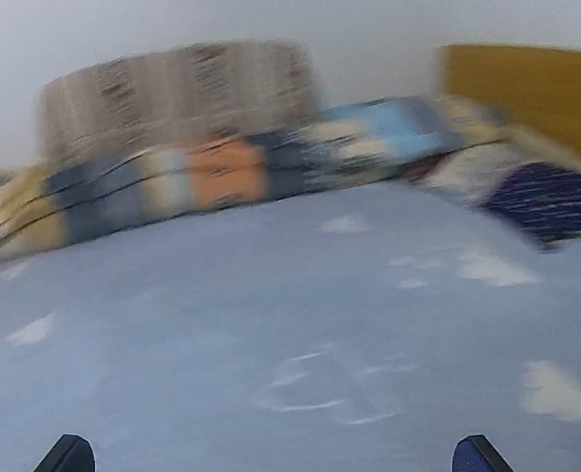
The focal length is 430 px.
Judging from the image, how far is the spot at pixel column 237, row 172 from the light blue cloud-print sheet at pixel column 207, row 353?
around 563mm
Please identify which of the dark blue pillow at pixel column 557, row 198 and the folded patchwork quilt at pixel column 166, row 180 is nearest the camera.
the dark blue pillow
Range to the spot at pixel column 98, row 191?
around 882mm
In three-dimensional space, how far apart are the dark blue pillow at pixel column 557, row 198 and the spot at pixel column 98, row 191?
around 974mm
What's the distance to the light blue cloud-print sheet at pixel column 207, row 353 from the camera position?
around 464mm
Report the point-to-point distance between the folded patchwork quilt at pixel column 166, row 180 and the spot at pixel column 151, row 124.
around 262mm
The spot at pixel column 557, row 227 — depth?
around 698mm
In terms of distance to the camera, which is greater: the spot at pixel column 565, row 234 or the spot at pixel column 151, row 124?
the spot at pixel column 151, row 124
